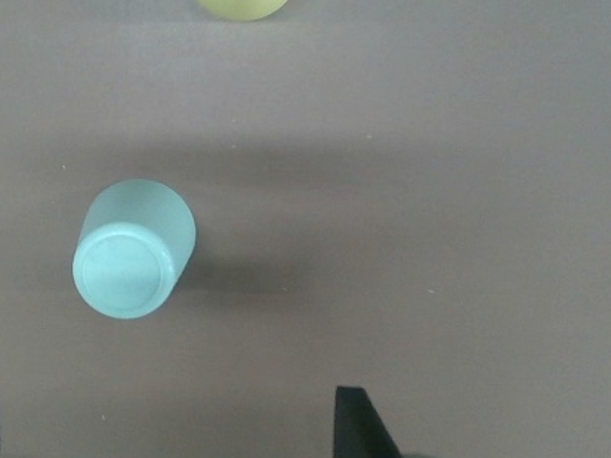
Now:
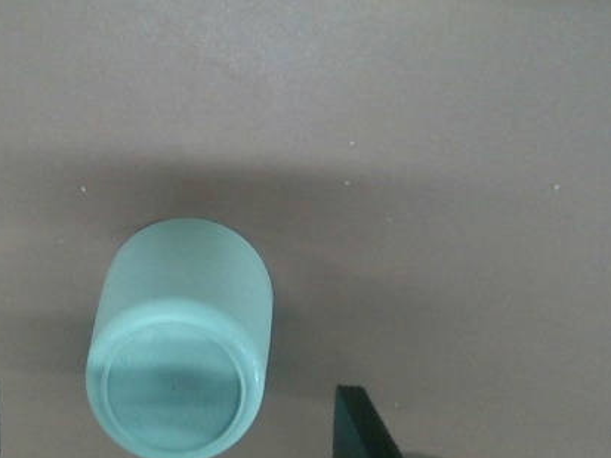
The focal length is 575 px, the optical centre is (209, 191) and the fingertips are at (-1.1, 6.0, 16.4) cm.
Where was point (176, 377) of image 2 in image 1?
[123, 267]
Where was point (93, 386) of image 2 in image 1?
[77, 276]
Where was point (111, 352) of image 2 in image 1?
[85, 256]
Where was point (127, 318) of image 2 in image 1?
[92, 236]
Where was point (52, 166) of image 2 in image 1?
[40, 153]
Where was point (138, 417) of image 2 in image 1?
[103, 291]
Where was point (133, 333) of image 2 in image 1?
[96, 243]
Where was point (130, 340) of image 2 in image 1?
[95, 248]
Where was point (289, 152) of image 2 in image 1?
[194, 130]
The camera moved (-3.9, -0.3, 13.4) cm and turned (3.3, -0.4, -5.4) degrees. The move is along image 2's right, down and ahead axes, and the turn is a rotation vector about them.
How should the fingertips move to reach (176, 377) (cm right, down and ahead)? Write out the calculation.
In image 1: (123, 267)
Lens distortion: small
With the camera's turn undone = (123, 267) rotated by (-3.3, 0.4, 5.4) degrees = (118, 292)
Disparity in y = 292 − 377 = -85 px
Pixels from centre = 292 − 191 = 101 px
Depth = (focal length × move down − pixels from centre × move ahead) / disparity = (575 × (-0.3) − 101 × 13.4) / (-85) = (-172.5 − 1353.4) / (-85) = -1525.9 / (-85) = 18.0 cm
Right of the camera = (x − centre x) × depth / focal length = (176 − 209) × 18.0 / 575 = -1.0 cm
Down from the camera = (y − centre y) × depth / focal length = (377 − 191) × 18.0 / 575 = 5.8 cm
Offset = (right, down, depth) − fingertips = (-1.0, 5.8, 18.0) − (-1.1, 6.0, 16.4) = (0.1, -0.2, 1.6) cm
Between the fingers? no
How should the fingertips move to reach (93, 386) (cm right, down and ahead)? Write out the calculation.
In image 1: (77, 276)
Lens distortion: small
With the camera's turn undone = (77, 276) rotated by (-3.3, 0.4, 5.4) degrees = (71, 297)
Disparity in y = 297 − 386 = -89 px
Pixels from centre = 297 − 191 = 106 px
Depth = (focal length × move down − pixels from centre × move ahead) / disparity = (575 × (-0.3) − 106 × 13.4) / (-89) = (-172.5 − 1420.4) / (-89) = -1592.9 / (-89) = 17.9 cm
Right of the camera = (x − centre x) × depth / focal length = (93 − 209) × 17.9 / 575 = -3.6 cm
Down from the camera = (y − centre y) × depth / focal length = (386 − 191) × 17.9 / 575 = 6.1 cm
Offset = (right, down, depth) − fingertips = (-3.6, 6.1, 17.9) − (-1.1, 6.0, 16.4) = (-2.5, 0.1, 1.5) cm
Between the fingers? no
